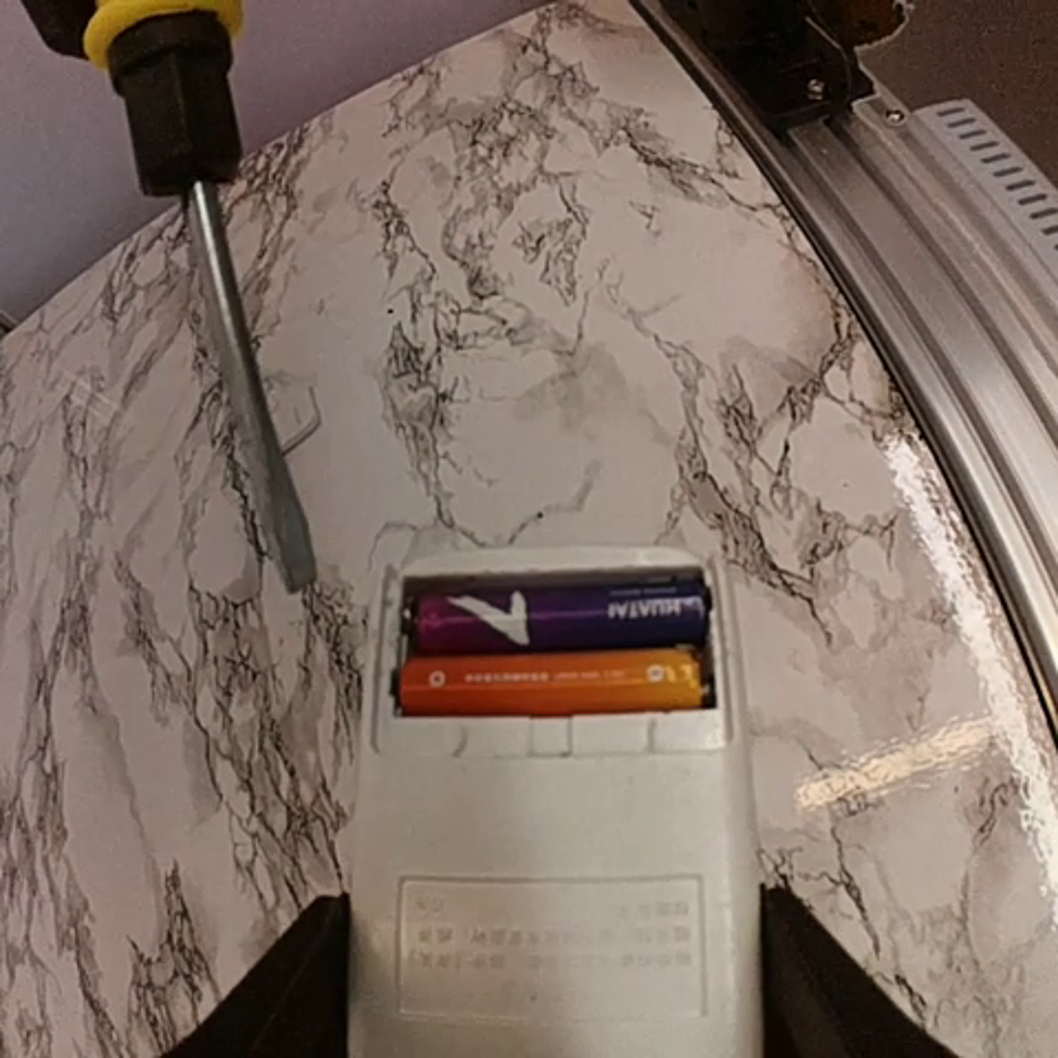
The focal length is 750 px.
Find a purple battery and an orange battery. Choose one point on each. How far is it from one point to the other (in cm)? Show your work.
Purple battery: pixel (620, 616), depth: about 10.6 cm
Orange battery: pixel (609, 682), depth: about 10.1 cm
Gap in the image plane: about 0.9 cm
Depth gap = 10.6 - 10.1 = 0.5 cm
Distance = sqrt(gap in the image plane^2 + depth gap^2) = sqrt(0.9^2 + 0.5^2) = 1.0 cm
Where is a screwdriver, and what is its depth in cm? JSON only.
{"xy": [164, 54], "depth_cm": 6.1}
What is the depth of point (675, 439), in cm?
30.5
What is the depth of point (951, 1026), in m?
0.187
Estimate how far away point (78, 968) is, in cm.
31.5
